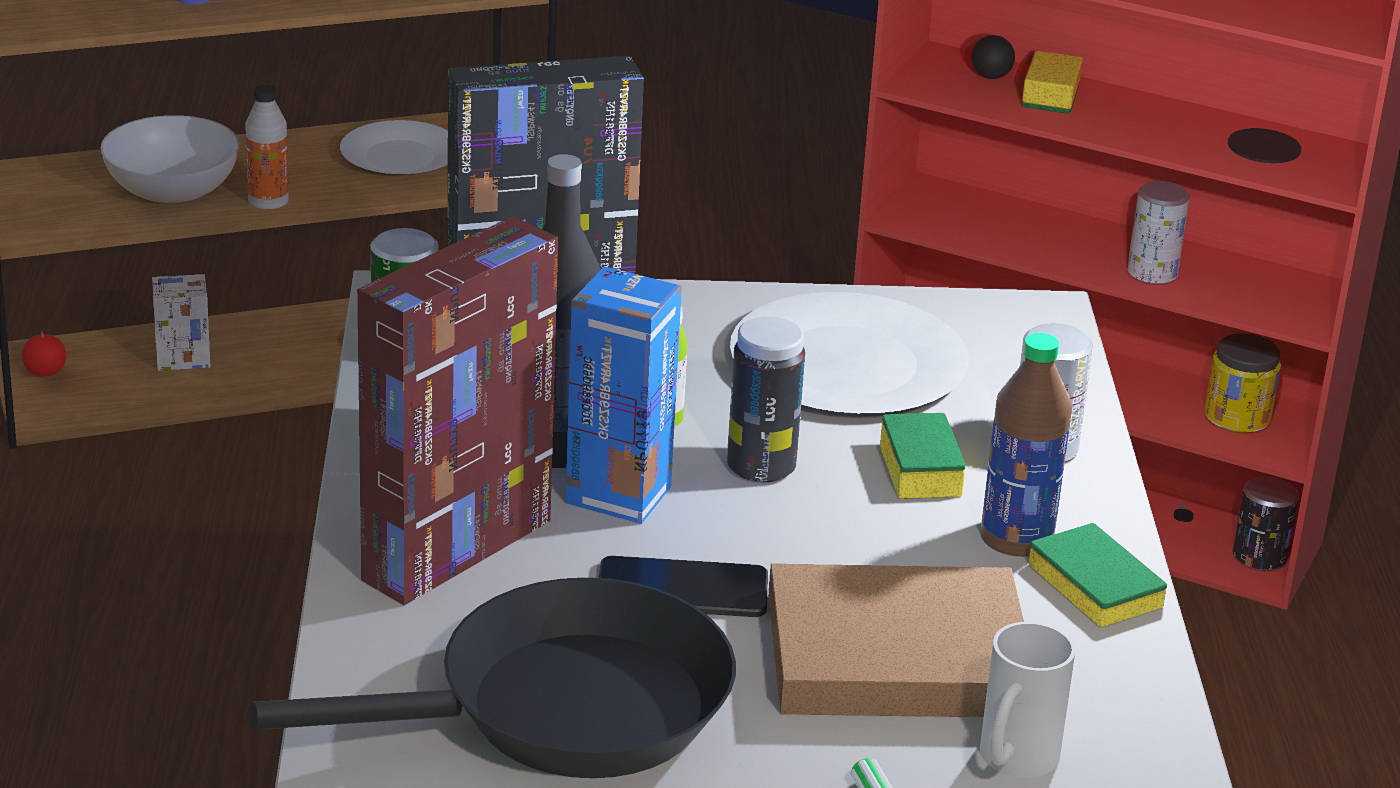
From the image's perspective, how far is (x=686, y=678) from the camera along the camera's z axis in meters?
2.42

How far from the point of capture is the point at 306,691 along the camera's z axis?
7.821ft

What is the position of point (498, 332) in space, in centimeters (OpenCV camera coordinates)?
(-17.2, -5.2, 245.0)

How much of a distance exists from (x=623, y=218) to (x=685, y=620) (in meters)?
0.55

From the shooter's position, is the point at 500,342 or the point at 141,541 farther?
the point at 141,541

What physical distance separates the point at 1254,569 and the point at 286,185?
142.8cm

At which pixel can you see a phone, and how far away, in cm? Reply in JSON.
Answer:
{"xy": [697, 582], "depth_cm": 253.2}

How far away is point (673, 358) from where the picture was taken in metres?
2.59

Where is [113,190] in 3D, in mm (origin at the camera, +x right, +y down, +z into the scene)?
(-818, -284, 4014)

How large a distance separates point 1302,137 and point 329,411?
142.3 centimetres

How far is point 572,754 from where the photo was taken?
2.27 meters

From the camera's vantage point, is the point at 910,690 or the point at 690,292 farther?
the point at 690,292

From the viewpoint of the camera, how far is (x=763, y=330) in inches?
103.86

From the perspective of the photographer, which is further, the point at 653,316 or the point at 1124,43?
the point at 1124,43

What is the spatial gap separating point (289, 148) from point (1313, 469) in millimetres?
1521

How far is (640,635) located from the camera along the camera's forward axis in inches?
96.76

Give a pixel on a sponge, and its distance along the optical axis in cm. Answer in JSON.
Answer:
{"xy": [922, 455], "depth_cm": 267.7}

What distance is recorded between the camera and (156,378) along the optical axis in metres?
4.16

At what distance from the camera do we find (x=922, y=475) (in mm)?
2665
